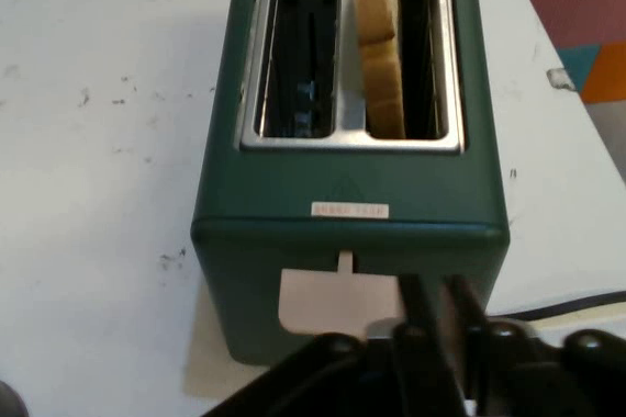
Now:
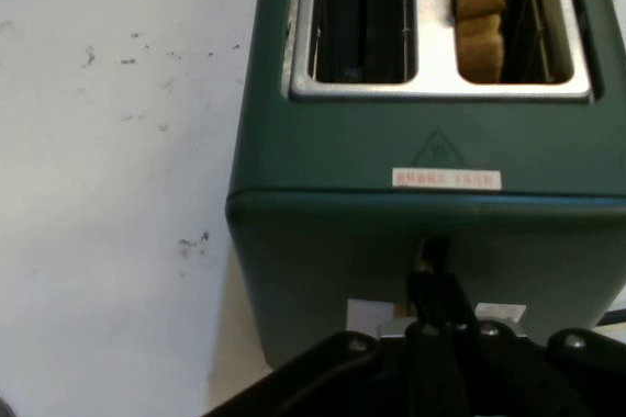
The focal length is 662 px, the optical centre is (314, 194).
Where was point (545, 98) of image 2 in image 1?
[426, 150]
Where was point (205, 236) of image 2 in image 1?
[183, 252]
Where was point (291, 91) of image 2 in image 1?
[241, 143]
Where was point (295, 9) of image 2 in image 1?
[248, 78]
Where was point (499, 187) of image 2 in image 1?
[387, 216]
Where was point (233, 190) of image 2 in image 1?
[196, 217]
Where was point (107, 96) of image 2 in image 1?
[99, 131]
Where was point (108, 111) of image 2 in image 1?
[100, 145]
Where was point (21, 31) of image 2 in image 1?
[25, 74]
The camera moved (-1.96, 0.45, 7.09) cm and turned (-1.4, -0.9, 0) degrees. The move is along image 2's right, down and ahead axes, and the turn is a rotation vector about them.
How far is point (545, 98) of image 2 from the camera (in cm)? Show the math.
Same point in image 1: (426, 150)
Lens distortion: small
With the camera's turn undone = (426, 150) rotated by (1.4, 0.9, 0) degrees = (437, 134)
Parallax in x = 437 - 545 = -108 px
Pixels from centre = 437 - 314 = 123 px
Depth = (focal length × move right - pixels from centre × move ahead) / parallax = (662 × (-1.96) - 123 × 7.09) / (-108) = (-1297.52 - 872.07) / (-108) = -2169.59 / (-108) = 20.1 cm
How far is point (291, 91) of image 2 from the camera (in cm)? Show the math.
Same point in image 1: (241, 143)
Lens distortion: small
With the camera's turn undone = (241, 143) rotated by (1.4, 0.9, 0) degrees = (251, 127)
Parallax in x = 251 - 291 = -40 px
Pixels from centre = 251 - 314 = -63 px
Depth = (focal length × move right - pixels from centre × move ahead) / parallax = (662 × (-1.96) - (-63) × 7.09) / (-40) = (-1297.52 - (-446.67)) / (-40) = -850.85 / (-40) = 21.3 cm
